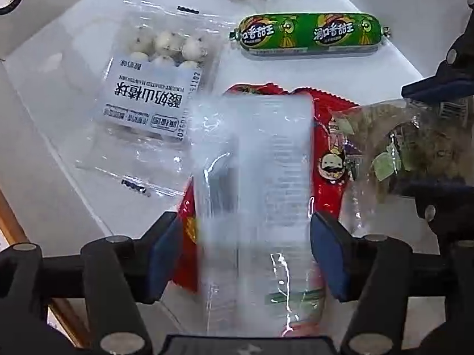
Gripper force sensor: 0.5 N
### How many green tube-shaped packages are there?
There is one green tube-shaped package.

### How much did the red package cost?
I can't tell the red package's price from the photo.

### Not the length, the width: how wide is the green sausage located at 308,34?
2.4cm

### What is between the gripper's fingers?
A clear and whitish plastic package

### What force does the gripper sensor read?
0.5 N

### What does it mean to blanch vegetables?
Boil briefly, then cool in ice water

